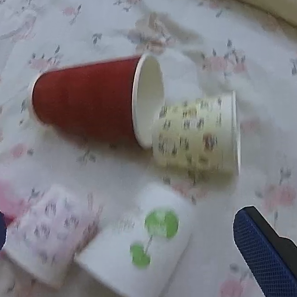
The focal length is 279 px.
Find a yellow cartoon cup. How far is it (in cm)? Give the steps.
Position in the image: (196, 130)
Endpoints: (194, 100), (196, 173)
Size in the image = √((196 - 194)² + (173 - 100)²) = 73 px
Physical size ≈ 6.0 cm
Depth = focal length × physical size / size in the image = 279 × 6.0 / 73 = 22.9 cm
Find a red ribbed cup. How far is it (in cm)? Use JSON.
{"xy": [92, 101], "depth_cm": 23.8}
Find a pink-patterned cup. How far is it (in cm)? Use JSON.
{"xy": [52, 236], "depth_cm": 19.9}
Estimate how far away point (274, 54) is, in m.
0.265
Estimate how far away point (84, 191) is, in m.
0.266
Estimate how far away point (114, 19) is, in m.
0.380
